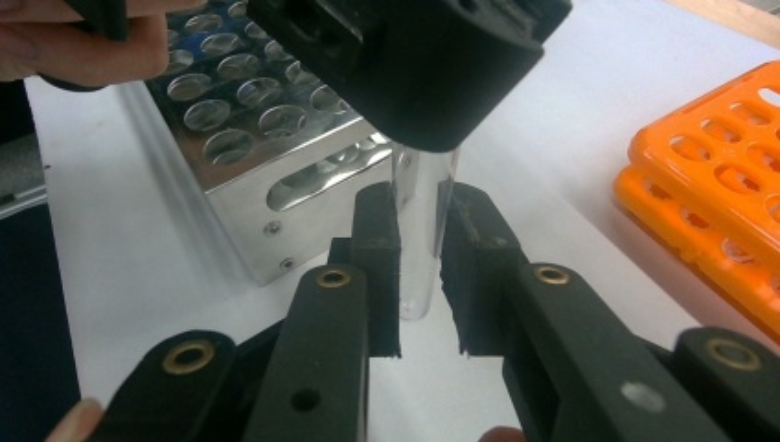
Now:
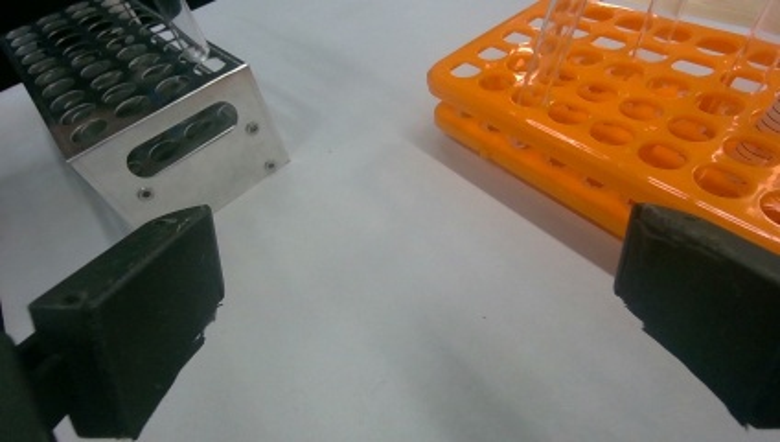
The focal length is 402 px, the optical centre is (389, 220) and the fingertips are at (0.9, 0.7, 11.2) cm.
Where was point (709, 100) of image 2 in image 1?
out of view
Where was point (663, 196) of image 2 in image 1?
out of view
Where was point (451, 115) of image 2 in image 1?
[636, 186]
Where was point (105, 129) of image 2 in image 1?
[251, 151]
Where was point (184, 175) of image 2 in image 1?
[318, 209]
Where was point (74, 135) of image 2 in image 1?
[207, 148]
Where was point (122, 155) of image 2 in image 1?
[265, 186]
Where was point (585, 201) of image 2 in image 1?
out of view
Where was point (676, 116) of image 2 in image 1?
out of view
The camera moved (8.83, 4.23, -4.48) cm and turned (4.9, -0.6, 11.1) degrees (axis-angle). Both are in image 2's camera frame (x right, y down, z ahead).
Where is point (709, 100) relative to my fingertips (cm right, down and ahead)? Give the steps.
Same point in image 1: out of view, so can't triangulate
Estimated depth ≈ 18.4 cm
Right of the camera ≈ 14.8 cm
Down from the camera ≈ -5.6 cm
From the fingertips = (right, down, depth) − fingertips = (14.8, -5.6, 18.4) − (0.9, 0.7, 11.2) = (13.9, -6.3, 7.2) cm
Between the fingers? no
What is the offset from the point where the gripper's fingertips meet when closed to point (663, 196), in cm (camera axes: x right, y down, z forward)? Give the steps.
Same point in image 1: out of view, so can't triangulate
Estimated depth ≈ 15.7 cm
Right of the camera = (x − centre x) × depth ÷ focal length = (663 − 389) × 15.7 ÷ 402 = 10.7 cm
Down from the camera = (y − centre y) × depth ÷ focal length = (196 − 220) × 15.7 ÷ 402 = -0.9 cm
From the fingertips = (right, down, depth) − fingertips = (10.7, -0.9, 15.7) − (0.9, 0.7, 11.2) = (9.8, -1.6, 4.5) cm
Between the fingers? no
